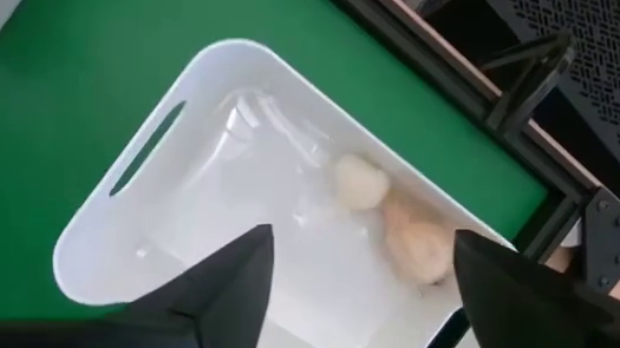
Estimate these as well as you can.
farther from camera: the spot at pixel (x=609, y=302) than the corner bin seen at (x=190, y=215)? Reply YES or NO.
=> NO
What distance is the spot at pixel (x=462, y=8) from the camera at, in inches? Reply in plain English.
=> It's about 21.1 in away.
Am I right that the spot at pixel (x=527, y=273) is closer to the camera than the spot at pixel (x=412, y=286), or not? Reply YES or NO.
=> YES
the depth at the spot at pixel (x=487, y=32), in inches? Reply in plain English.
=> Roughly 21.1 in.
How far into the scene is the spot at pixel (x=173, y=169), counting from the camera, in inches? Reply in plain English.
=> Somewhere near 9.2 in.
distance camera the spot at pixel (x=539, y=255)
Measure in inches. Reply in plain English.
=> Roughly 9.7 in from the viewpoint.
